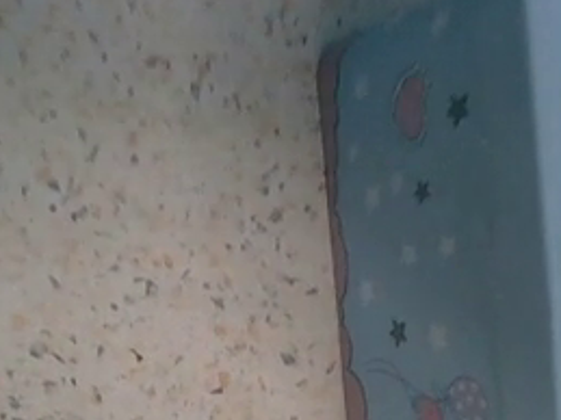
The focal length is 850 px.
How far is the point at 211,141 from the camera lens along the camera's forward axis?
7.89 inches

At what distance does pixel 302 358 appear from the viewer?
0.208m

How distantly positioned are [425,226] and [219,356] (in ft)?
0.189

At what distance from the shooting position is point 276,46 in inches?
8.30

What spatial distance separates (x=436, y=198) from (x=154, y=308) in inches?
2.65

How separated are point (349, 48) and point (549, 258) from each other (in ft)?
0.267

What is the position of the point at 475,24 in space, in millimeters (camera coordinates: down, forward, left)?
(-35, 161, -37)

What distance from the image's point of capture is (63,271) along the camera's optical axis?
0.596 feet

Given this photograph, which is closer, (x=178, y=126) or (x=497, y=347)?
(x=497, y=347)

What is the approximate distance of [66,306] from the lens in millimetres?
181

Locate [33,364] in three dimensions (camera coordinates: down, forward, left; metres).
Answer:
(0.032, 0.177, 0.052)

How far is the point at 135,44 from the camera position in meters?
0.193

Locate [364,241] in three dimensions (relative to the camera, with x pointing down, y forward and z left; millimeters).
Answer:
(8, 201, -20)

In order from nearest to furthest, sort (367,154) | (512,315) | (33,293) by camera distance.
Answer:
(512,315), (33,293), (367,154)

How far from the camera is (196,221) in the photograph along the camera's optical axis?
0.647ft

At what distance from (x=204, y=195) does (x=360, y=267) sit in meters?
0.041

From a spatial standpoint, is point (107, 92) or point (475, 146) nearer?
point (475, 146)

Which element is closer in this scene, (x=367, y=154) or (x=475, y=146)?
(x=475, y=146)

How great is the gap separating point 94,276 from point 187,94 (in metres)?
0.047

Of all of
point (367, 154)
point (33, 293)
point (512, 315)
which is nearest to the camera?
point (512, 315)

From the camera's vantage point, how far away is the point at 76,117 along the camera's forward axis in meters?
0.185

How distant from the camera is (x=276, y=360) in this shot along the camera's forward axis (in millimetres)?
205

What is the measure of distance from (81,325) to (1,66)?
5.7 cm
